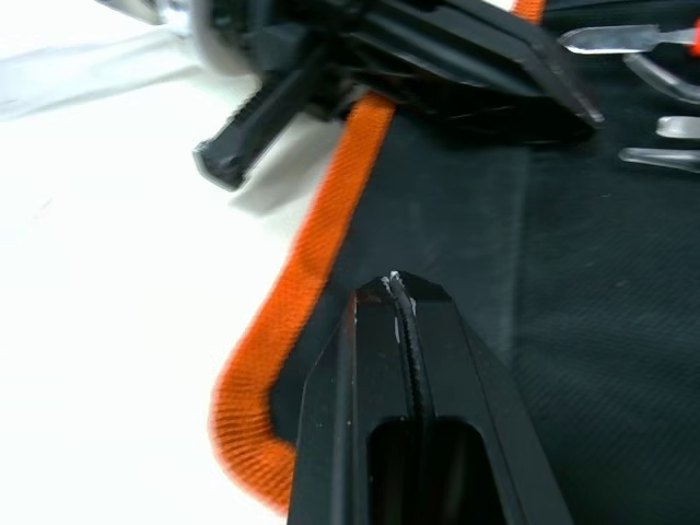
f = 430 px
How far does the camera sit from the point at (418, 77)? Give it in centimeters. 11.8 centimeters
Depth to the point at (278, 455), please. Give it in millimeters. 88 millimeters
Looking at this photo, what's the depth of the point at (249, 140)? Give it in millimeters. 116 millimeters
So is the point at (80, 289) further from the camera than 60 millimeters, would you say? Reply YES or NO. YES
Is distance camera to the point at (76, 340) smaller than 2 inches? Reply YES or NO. NO
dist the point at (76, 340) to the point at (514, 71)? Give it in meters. 0.136 meters
